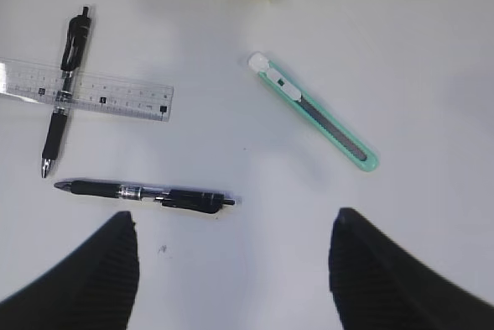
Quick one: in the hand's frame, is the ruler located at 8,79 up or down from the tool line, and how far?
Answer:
The up/down move of the end effector in its own frame that lines it up with the ruler located at 8,79 is 31 millimeters down.
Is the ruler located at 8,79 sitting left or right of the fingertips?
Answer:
Relative to the gripper, the ruler located at 8,79 is on the left.
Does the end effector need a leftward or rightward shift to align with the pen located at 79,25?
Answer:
Horizontally, the pen located at 79,25 is offset from the gripper to the left.
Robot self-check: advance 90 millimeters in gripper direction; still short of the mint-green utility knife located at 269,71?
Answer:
Yes
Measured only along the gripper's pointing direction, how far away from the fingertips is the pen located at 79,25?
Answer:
Depth-wise, along the approach, the pen located at 79,25 lies in front of the fingers by 257 millimeters.
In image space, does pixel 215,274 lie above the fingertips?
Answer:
No.
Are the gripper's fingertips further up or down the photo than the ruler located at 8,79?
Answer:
The gripper's fingertips are further down in the photo.
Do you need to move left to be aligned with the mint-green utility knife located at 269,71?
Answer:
No
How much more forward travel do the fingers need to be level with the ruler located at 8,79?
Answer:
The forward offset of the ruler located at 8,79 from the gripper's fingertips along the gripper's axis is 251 millimeters.
